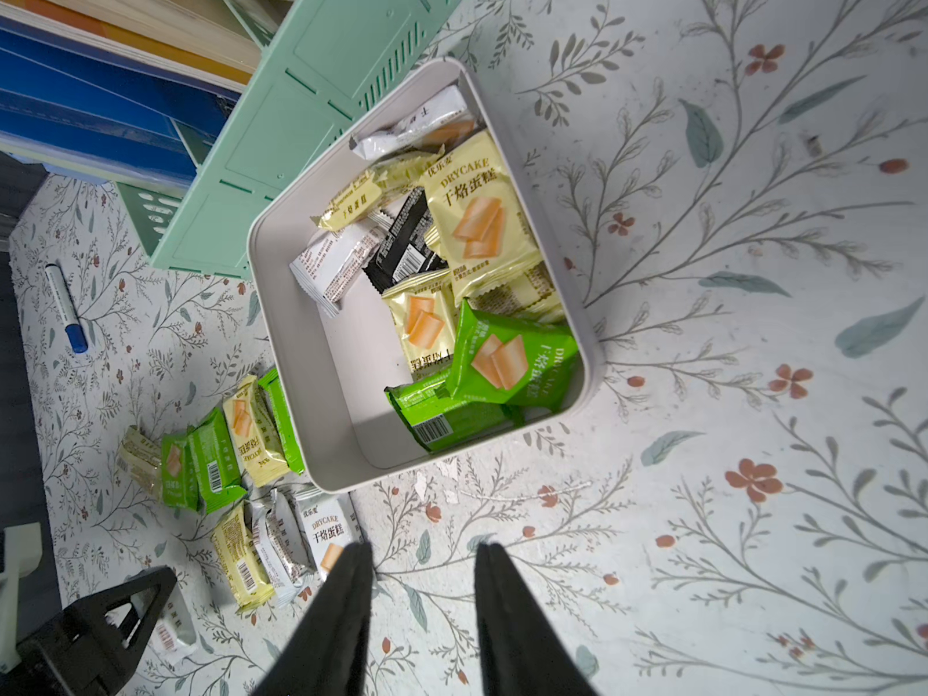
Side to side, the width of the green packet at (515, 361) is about 4.3 cm.
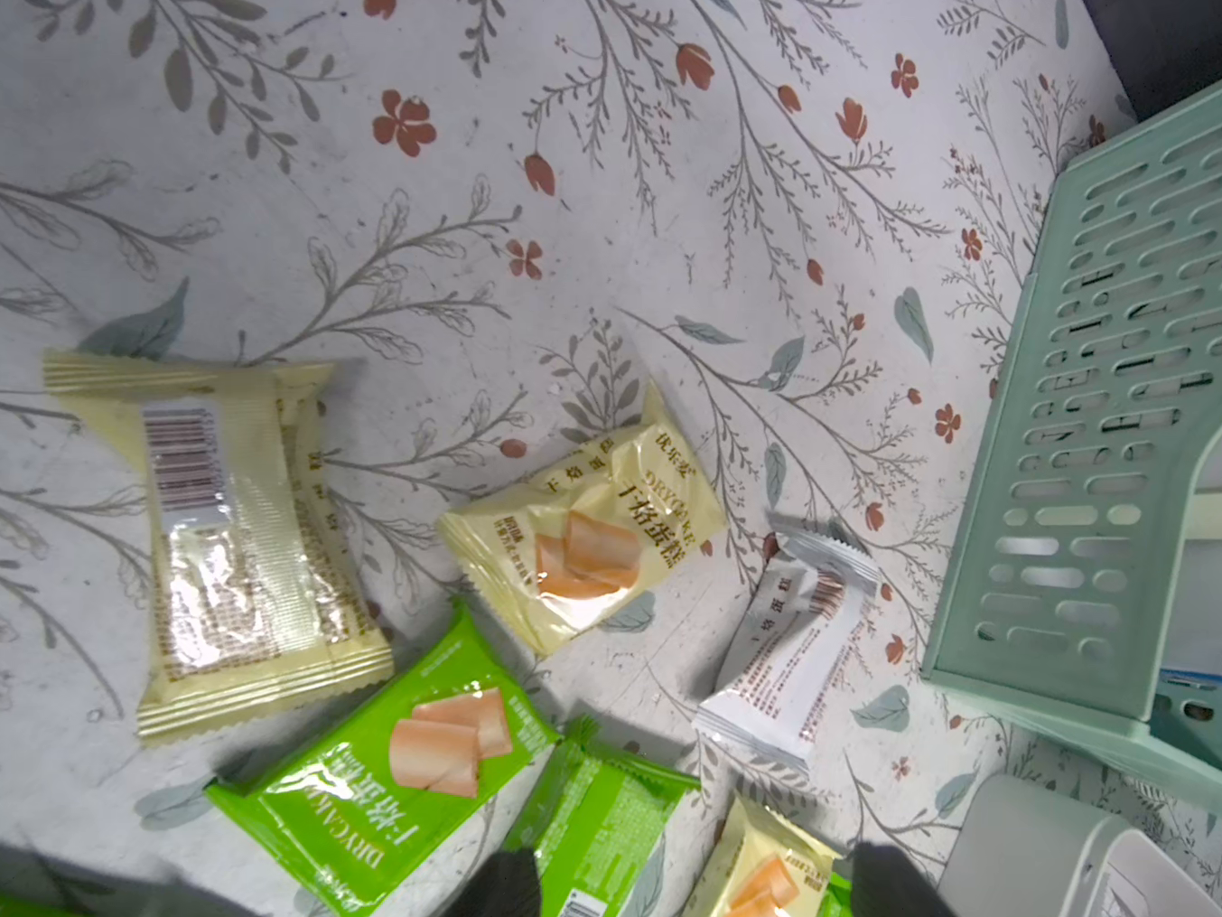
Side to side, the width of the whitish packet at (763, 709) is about 3.8 cm.
